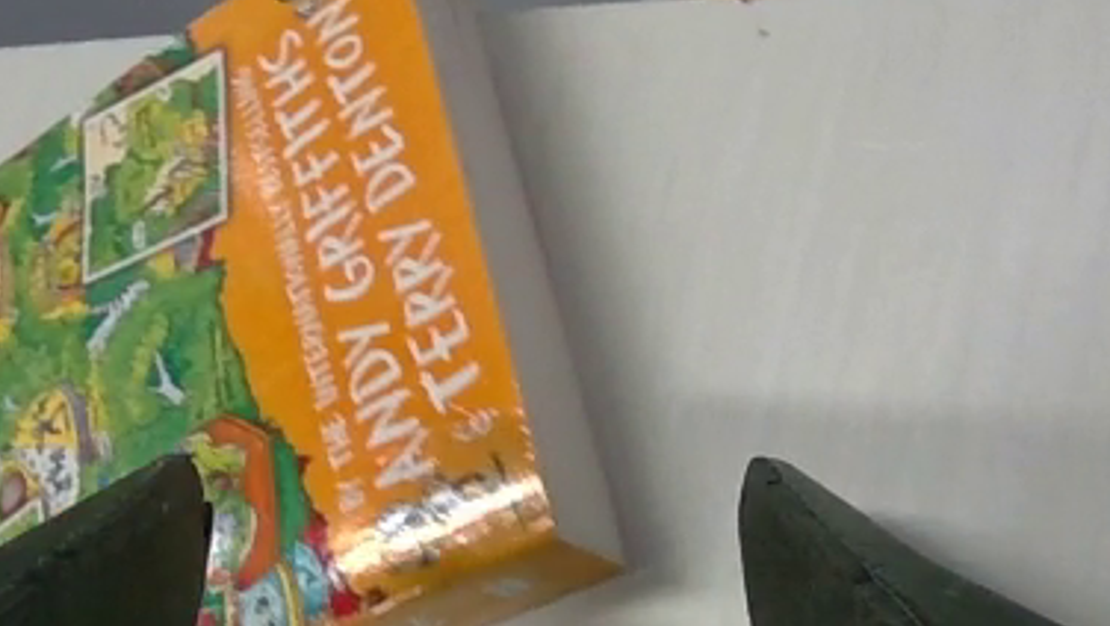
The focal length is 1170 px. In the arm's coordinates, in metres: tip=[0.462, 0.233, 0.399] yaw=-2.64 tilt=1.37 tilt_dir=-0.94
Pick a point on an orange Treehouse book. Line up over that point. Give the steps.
Orange Treehouse book: pixel (261, 267)
Spot straight below the gripper: (519, 512)
Error right in the picture ~ -0.049 m
Error up in the picture ~ 0.051 m
Picture right, in the arm's axes = (cos(yaw), sin(yaw)) = (cos(-2.64), sin(-2.64)) = (-0.877, -0.481)
Picture up, in the arm's axes = (-sin(yaw), cos(yaw)) = (0.481, -0.877)
Move = error right * picture right + error up * picture up = -0.049 * (-0.877, -0.481) + 0.051 * (0.481, -0.877) = (0.068, -0.021) m
Goal = tip + move = (0.462, 0.233) + (0.068, -0.021) = (0.530, 0.212) m
Distance to move = sqrt(0.068**2 + (-0.021)**2) = 0.071 m
Lined up to begin with (within 0.02 m)? 0.071 >= 0.02, so no
